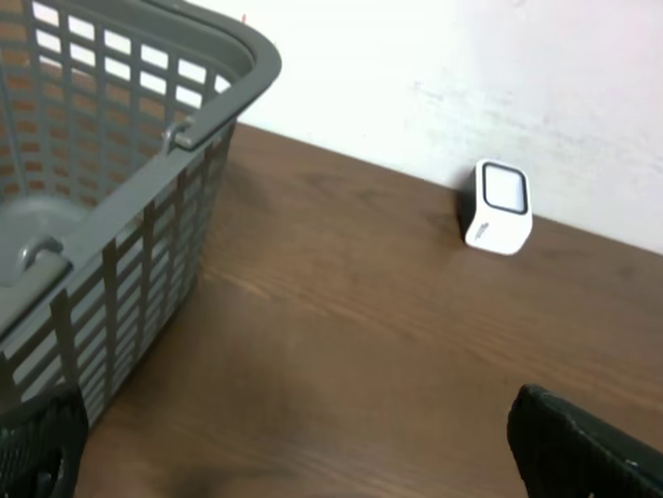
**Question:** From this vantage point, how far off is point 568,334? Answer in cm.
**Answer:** 61.1 centimeters

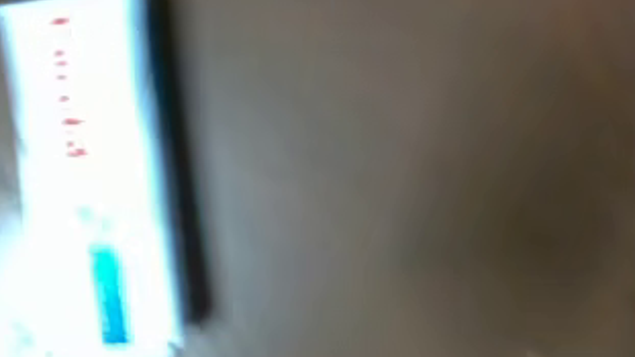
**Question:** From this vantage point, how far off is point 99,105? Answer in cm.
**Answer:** 21.2 centimeters

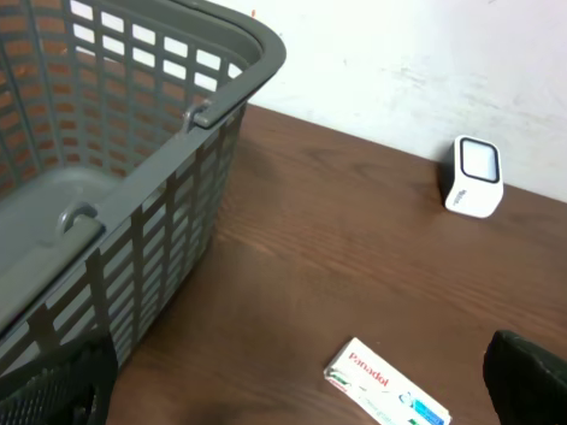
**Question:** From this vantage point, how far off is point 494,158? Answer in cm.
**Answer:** 65.1 centimeters

